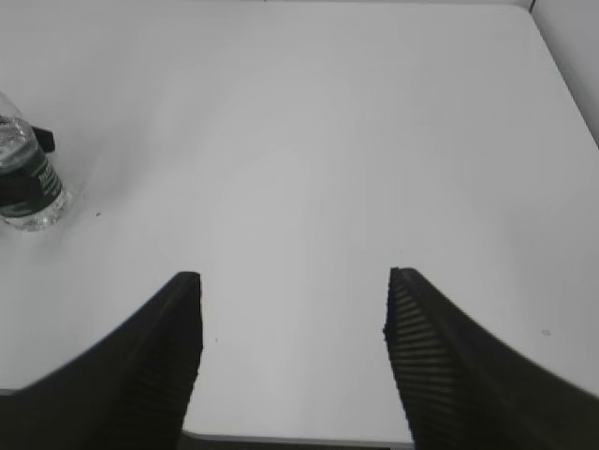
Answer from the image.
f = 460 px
measured fingertip distance to the cestbon bottle located at [29, 183] (millimetres): 350
